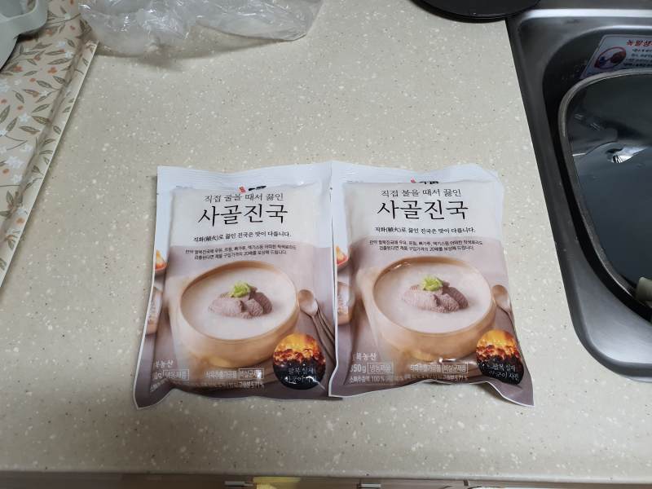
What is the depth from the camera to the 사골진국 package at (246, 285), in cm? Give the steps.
Edge pixels: (235, 172), (233, 397)
Actual span parallel to the image plane ≈ 19.8 cm
Span in pixels = √((235 − 233)² + (397 − 172)²) = 225 px
Focal length ≈ 490 px
Distance = focal length × actual span / span in pixels = 490 × 19.8 / 225 = 43.1 cm
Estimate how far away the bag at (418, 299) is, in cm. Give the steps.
Edge pixels: (443, 169), (441, 383)
Actual span parallel to the image plane ≈ 18.8 cm
Span in pixels = √((443 − 441)² + (383 − 169)²) = 214 px
Distance = focal length × actual span / span in pixels = 490 × 18.8 / 214 = 43.0 cm
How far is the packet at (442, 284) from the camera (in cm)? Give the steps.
Edge pixels: (442, 168), (442, 383)
Actual span parallel to the image plane ≈ 18.9 cm
Span in pixels = 383 − 168 = 215 px
Distance = focal length × actual span / span in pixels = 490 × 18.9 / 215 = 43.1 cm
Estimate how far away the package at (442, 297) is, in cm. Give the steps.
Edge pixels: (439, 169), (439, 383)
Actual span parallel to the image plane ≈ 18.8 cm
Span in pixels = 383 − 169 = 214 px
Distance = focal length × actual span / span in pixels = 490 × 18.8 / 214 = 43.0 cm
